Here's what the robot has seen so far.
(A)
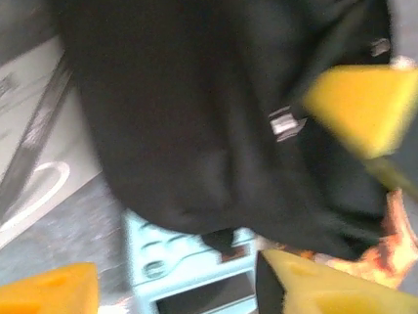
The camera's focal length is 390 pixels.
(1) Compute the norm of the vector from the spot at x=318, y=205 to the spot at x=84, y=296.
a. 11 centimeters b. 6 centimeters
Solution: a
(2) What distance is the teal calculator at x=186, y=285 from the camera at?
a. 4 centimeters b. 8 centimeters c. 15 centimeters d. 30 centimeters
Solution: d
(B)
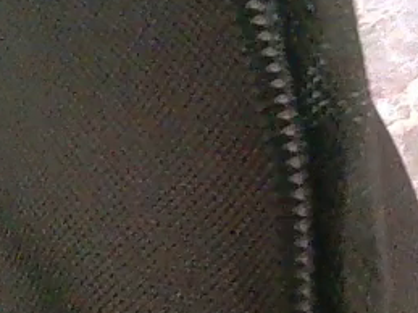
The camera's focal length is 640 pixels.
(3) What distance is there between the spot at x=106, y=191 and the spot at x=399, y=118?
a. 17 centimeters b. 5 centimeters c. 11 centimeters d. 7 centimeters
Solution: c
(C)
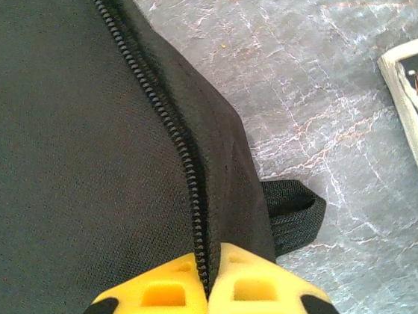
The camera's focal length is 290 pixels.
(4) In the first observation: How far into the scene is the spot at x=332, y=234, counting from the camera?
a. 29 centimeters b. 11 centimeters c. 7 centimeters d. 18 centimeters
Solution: d
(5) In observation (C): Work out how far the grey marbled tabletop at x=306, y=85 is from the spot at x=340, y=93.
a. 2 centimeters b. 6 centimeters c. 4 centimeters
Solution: a
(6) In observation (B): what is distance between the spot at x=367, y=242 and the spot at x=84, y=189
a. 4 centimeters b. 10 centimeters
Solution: a
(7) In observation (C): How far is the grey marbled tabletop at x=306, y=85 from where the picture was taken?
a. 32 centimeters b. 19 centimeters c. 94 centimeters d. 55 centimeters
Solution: b
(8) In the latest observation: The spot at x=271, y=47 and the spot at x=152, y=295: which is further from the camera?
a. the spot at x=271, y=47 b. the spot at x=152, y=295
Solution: a
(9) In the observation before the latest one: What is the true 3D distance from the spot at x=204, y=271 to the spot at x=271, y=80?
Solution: 3 centimeters
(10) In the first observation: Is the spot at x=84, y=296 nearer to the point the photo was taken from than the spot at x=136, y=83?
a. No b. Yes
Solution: b
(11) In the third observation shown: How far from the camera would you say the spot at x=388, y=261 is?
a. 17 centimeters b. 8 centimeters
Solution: a
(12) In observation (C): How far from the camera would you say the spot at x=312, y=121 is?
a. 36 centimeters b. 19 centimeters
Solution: b
